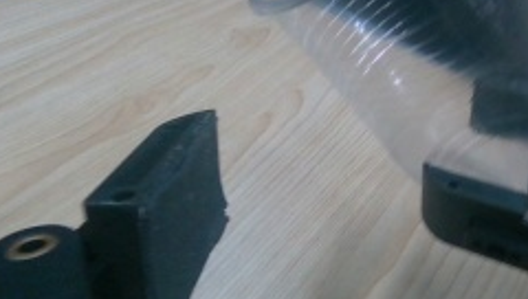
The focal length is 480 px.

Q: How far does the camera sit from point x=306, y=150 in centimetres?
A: 28.2
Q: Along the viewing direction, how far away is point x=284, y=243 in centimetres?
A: 23.6
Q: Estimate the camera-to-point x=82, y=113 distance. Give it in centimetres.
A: 28.6
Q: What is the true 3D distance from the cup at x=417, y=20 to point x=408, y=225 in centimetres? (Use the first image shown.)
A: 16.7
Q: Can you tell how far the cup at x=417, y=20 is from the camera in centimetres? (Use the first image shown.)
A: 10.4
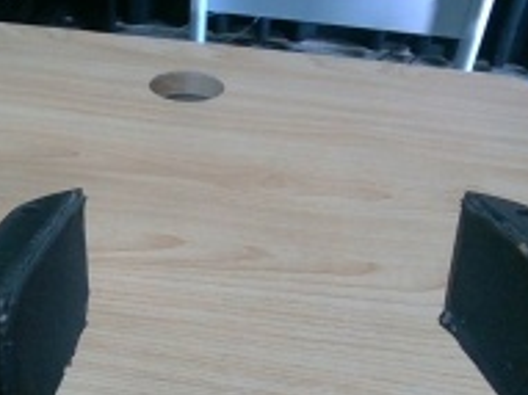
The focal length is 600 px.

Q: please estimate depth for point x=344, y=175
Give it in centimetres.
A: 32.1
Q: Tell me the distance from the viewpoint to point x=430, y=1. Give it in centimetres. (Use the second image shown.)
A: 161.1
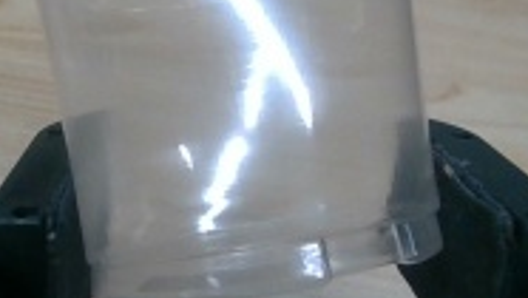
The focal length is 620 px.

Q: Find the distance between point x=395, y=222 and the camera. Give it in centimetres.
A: 8.4
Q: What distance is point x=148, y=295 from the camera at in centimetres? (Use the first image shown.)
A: 7.5
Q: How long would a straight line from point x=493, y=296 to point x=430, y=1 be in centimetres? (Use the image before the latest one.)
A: 165.4
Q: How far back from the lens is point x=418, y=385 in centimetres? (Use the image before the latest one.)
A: 21.0
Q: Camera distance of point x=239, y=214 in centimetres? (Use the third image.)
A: 7.6
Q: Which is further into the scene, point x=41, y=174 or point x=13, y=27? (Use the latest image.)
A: point x=13, y=27
